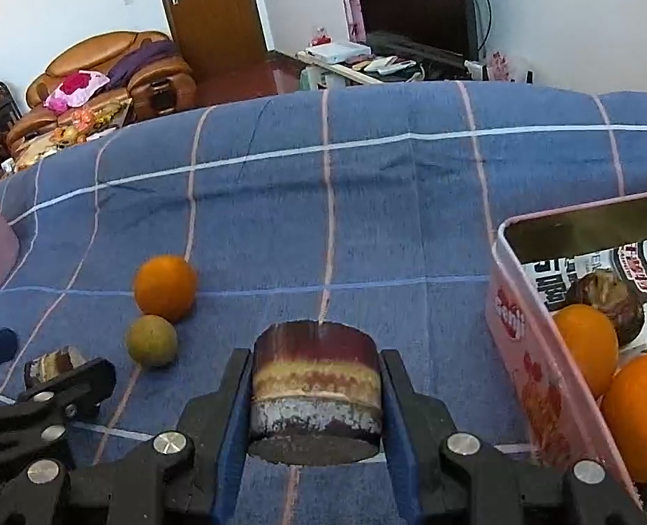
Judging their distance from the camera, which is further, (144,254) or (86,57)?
(86,57)

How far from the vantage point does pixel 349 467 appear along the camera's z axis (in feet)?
0.473

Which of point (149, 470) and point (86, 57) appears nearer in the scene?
point (149, 470)

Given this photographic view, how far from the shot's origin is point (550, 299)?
0.181 meters

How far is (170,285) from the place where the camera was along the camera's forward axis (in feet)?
0.689

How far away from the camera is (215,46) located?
3.734 meters

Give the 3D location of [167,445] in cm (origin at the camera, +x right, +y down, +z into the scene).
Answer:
(-3.0, 3.6, 7.4)

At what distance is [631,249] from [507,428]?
124 millimetres

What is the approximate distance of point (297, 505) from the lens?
135 mm

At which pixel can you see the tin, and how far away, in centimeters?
[531, 371], 13.9 centimeters

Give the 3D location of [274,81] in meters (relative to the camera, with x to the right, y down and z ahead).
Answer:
(-0.413, -1.539, 3.407)

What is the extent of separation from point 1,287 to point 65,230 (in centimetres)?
7.8

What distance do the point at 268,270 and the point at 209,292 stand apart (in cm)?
3.5

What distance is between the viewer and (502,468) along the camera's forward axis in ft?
0.222

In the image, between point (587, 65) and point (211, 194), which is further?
point (587, 65)

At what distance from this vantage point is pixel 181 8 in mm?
3395

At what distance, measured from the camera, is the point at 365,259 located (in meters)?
0.230
